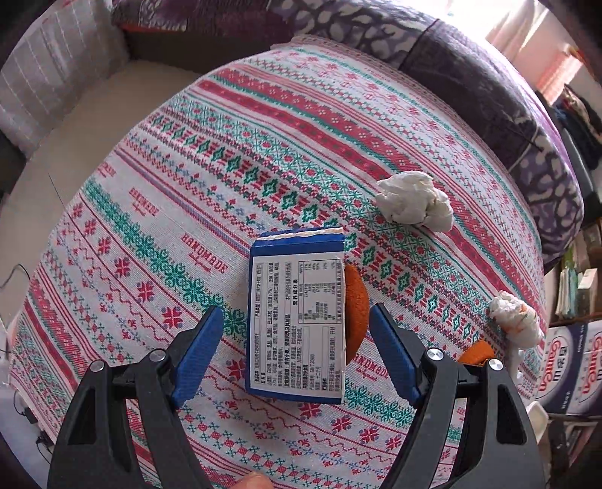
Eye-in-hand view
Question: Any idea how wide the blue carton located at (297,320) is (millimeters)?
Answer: Something like 54mm.

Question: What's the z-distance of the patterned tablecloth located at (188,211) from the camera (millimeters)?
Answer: I'd say 155mm.

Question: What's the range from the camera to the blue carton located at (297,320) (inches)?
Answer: Roughly 4.7in.

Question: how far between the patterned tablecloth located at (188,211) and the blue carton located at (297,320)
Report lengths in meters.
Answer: My estimate is 0.109m.

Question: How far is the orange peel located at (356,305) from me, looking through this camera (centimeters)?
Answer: 13.5cm, roughly.

